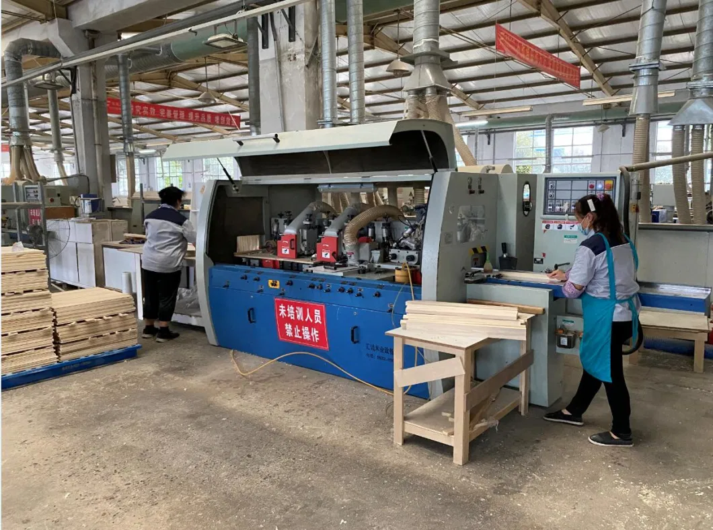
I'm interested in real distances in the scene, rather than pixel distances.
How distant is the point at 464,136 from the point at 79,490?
521 inches

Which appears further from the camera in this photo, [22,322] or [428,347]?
[22,322]

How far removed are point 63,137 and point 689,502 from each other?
61.8ft

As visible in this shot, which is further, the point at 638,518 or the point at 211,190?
the point at 211,190

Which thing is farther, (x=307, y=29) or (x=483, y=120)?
(x=483, y=120)

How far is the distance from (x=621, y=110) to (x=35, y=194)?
1005 centimetres

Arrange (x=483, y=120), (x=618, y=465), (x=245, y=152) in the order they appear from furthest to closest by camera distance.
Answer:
(x=483, y=120) > (x=245, y=152) > (x=618, y=465)

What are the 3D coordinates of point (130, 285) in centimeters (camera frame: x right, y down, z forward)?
(-219, 20, 518)

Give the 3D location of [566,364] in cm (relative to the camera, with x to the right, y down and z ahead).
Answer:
(153, 73, 389)

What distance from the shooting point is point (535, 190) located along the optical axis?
3.64m

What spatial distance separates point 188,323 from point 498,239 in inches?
115

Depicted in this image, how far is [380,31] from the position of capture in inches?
329

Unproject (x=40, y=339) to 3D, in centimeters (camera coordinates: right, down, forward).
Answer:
(-214, 50, 363)

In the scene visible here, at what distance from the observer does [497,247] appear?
11.5 feet

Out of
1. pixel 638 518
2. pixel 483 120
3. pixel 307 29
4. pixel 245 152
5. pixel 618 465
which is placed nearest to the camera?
pixel 638 518

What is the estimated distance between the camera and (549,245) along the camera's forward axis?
12.1 feet

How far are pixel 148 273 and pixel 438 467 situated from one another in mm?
3017

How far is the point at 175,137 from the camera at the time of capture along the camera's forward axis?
58.5ft

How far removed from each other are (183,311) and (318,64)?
265 centimetres

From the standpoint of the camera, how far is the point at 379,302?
3.27 meters

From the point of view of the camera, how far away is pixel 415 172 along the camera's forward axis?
10.8ft

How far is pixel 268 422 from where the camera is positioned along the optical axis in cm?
297

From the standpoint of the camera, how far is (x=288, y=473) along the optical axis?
246 cm
